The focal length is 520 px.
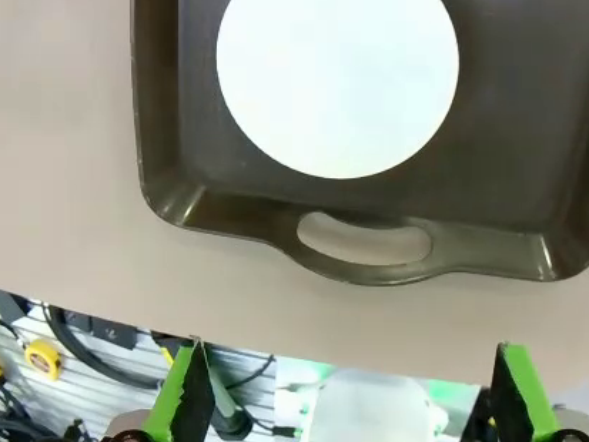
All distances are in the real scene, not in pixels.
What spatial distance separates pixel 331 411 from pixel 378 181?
331 millimetres

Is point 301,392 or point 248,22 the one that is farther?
point 301,392

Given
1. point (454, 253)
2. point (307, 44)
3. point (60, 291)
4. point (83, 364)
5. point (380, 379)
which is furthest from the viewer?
point (83, 364)

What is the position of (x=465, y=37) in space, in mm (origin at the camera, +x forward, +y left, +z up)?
(258, -92, 100)

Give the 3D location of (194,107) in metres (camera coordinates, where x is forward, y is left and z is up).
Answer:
(0.314, 0.063, 0.070)

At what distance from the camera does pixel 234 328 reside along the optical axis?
1.316 ft

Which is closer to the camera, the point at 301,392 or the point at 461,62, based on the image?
the point at 461,62

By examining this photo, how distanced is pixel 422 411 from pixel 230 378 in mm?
248

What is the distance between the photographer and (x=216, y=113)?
0.313 metres

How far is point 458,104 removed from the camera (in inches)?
10.91

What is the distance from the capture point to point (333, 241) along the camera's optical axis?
32.8cm

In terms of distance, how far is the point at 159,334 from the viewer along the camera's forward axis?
579mm

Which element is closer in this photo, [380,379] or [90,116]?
[90,116]

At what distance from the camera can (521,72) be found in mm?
260

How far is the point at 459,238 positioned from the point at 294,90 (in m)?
0.145

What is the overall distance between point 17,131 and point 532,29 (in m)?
0.361

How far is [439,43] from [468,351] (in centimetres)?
24.3

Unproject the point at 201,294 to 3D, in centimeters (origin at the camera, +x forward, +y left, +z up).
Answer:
(39.1, 7.1, -5.6)

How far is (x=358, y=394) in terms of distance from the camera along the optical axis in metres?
0.548

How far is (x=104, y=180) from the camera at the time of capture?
35.9cm

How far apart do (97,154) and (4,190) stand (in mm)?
111

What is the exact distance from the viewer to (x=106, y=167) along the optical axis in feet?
1.161

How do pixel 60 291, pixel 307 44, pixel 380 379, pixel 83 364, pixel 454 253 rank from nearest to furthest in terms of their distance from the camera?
pixel 307 44 < pixel 454 253 < pixel 60 291 < pixel 380 379 < pixel 83 364
